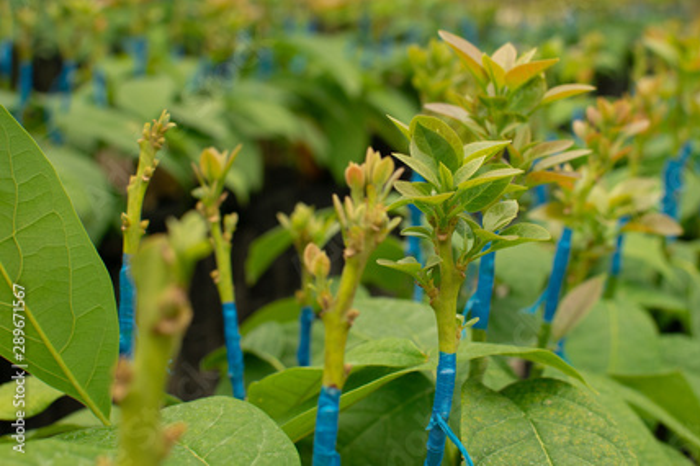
Give the 3D distance separating the green stem at (152, 355) and the green leaf at (197, 442). Give it in centimeters. Looks like 11.3 centimeters.
For this image, determine the depth of the green stem at (152, 355). Give it in centimeters. Roughly 31.9 centimeters from the viewpoint.
Guess how far the green leaf at (197, 442) is from the lens. Give it in centimeters. It's about 42.2 centimeters away.
Depth reading at the large green leaf at (540, 425), in centimeters? It's 46.6 centimeters away.
What's the camera depth reading for the grafted seedling at (223, 250), in centimeters? Somewhere near 47.3 centimeters.
how far is the large green leaf at (540, 425) from the grafted seedling at (223, 250) in real life
Give it in centimeters. It comes to 14.9 centimeters.
